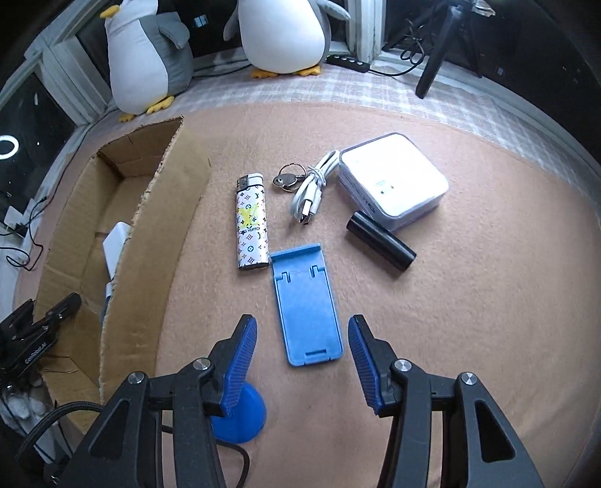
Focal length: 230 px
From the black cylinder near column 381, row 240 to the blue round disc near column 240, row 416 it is 14.8 cm.
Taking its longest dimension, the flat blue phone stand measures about 7.8 cm.
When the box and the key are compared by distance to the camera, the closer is the box.
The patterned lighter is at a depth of 16.5 cm.
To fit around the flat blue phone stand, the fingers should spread 3.7 cm.
